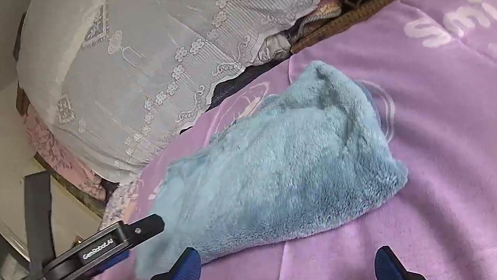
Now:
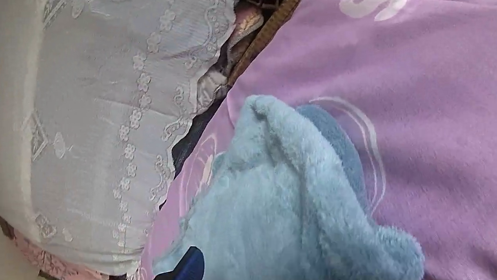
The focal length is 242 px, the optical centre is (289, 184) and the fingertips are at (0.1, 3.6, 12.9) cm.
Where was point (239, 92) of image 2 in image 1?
[303, 58]
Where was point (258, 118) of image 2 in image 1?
[319, 77]
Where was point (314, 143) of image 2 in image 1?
[363, 100]
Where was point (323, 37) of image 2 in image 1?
[382, 42]
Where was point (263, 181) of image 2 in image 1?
[315, 113]
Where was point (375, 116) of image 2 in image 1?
[399, 102]
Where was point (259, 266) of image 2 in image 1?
[302, 153]
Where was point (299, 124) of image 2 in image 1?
[355, 88]
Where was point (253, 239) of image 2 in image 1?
[299, 140]
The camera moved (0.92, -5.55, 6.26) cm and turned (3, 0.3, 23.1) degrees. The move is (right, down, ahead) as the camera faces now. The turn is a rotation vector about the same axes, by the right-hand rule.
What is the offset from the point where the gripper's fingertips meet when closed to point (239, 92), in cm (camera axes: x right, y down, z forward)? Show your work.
In image 1: (303, 58)
Lens distortion: too large to triangulate
Estimated depth ≈ 31.2 cm
Right of the camera ≈ -6.9 cm
Down from the camera ≈ -12.8 cm
From the fingertips = (right, down, depth) - fingertips = (-6.9, -12.8, 31.2) - (0.1, 3.6, 12.9) = (-7.0, -16.4, 18.3) cm
Would closing now pinch that exact spot? no
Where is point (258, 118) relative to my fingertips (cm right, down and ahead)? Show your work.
In image 1: (319, 77)
Lens distortion: too large to triangulate
Estimated depth ≈ 18.2 cm
Right of the camera ≈ -2.4 cm
Down from the camera ≈ -5.1 cm
From the fingertips = (right, down, depth) - fingertips = (-2.4, -5.1, 18.2) - (0.1, 3.6, 12.9) = (-2.5, -8.7, 5.3) cm
Would closing now pinch that exact spot? no
